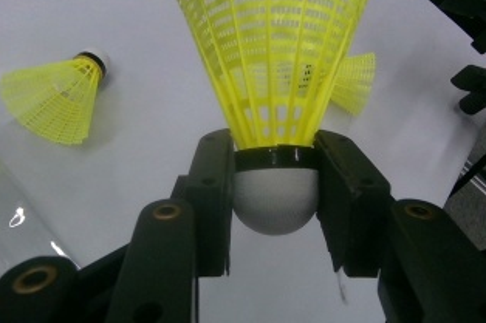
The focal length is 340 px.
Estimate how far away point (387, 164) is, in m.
0.345
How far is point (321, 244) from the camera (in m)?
0.286
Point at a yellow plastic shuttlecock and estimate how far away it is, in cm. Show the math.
Location: (50, 90)
Edges: (50, 64), (74, 143)
Apparent size = √((74 − 50)² + (143 − 64)²) = 83 px
True size ≈ 5.9 cm
Distance from the camera = focal length × true size ÷ apparent size = 340 × 5.9 ÷ 83 = 24.2 cm
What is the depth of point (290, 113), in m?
0.082
